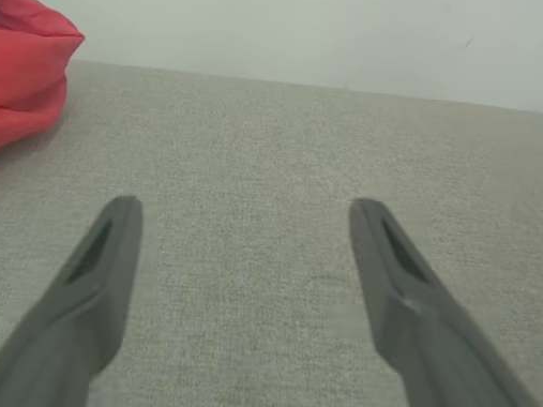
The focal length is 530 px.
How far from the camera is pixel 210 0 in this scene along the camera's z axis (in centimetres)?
56.1

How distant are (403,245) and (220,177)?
20.0 centimetres

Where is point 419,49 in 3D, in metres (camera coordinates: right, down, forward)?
(0.169, -0.178, 0.604)

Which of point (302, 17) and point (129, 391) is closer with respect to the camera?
point (129, 391)

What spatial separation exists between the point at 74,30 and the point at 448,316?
0.897 ft

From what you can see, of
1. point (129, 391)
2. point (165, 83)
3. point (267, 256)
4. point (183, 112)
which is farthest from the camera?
point (165, 83)

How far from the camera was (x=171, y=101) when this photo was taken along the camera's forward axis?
1.191 feet

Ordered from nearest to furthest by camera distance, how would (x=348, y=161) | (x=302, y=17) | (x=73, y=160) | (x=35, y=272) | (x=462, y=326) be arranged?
(x=462, y=326) < (x=35, y=272) < (x=73, y=160) < (x=348, y=161) < (x=302, y=17)

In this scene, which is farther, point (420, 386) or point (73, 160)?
point (73, 160)

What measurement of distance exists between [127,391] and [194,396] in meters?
0.024

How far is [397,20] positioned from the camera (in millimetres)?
585

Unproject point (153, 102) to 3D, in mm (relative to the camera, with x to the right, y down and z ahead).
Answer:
(-84, -72, 356)

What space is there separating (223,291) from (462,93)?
0.512m

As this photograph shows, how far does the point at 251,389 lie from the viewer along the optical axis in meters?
0.190

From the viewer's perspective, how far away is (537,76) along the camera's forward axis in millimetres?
628

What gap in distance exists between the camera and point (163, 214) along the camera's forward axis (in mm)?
255

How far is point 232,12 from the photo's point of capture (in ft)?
1.866

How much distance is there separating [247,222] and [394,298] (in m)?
0.177

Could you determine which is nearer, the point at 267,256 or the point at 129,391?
the point at 129,391

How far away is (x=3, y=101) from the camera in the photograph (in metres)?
0.256

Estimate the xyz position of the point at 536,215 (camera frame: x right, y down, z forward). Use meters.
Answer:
(0.150, 0.007, 0.303)

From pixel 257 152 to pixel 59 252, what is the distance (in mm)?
135

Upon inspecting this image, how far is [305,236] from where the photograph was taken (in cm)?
25.8
